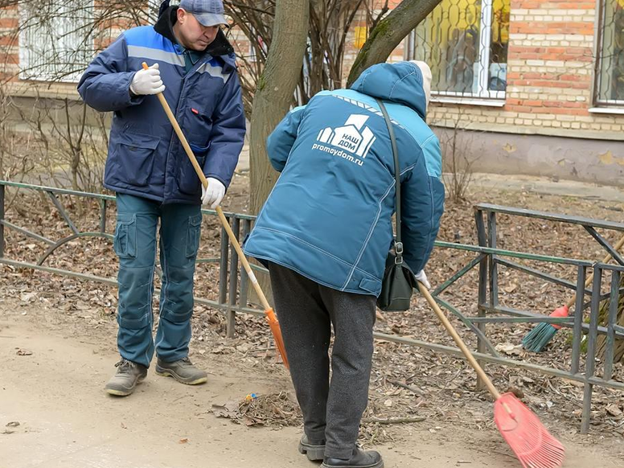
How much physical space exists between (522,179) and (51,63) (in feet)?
20.4

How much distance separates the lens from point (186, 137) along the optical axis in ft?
14.9

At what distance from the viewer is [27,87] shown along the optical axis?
10643 mm

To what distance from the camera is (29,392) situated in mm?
4676

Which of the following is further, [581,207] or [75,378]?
[581,207]

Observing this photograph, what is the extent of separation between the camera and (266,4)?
773 cm

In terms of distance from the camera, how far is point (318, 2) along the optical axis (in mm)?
7504

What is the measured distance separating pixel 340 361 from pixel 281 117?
2.55m

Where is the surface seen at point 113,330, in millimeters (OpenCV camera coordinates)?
(-1147, 561, 5765)

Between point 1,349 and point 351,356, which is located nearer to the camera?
point 351,356

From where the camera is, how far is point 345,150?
3519mm

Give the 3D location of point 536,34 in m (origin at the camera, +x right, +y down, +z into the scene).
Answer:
(2.86, -2.53, 12.57)

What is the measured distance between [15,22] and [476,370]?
1058cm

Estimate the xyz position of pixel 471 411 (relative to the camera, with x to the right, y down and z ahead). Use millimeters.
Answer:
(733, 814, 4555)

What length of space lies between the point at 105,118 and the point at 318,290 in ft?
27.0

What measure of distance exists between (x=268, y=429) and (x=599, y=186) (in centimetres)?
890

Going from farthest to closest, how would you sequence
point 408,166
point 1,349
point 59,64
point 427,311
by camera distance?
point 59,64 > point 427,311 > point 1,349 > point 408,166

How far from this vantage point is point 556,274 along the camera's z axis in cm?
785

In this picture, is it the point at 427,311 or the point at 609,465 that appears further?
the point at 427,311

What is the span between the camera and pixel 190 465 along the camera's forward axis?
387 cm

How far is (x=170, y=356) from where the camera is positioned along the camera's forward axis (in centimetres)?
485

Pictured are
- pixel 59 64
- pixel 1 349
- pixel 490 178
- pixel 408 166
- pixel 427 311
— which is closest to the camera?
pixel 408 166

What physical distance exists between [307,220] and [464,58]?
1038cm
